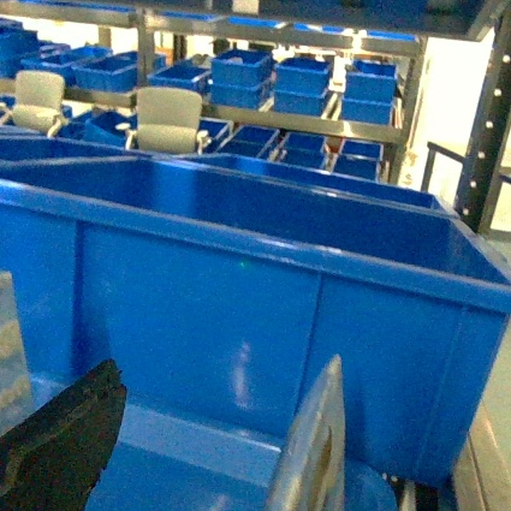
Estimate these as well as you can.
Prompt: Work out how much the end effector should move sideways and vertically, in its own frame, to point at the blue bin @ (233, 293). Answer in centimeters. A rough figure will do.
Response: Go 5cm left and 12cm down.

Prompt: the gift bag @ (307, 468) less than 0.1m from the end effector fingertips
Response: Yep.

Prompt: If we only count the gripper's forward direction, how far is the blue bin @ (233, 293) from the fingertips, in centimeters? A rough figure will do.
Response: Close to 22cm.

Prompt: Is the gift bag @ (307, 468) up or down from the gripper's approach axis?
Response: The gripper should go down.

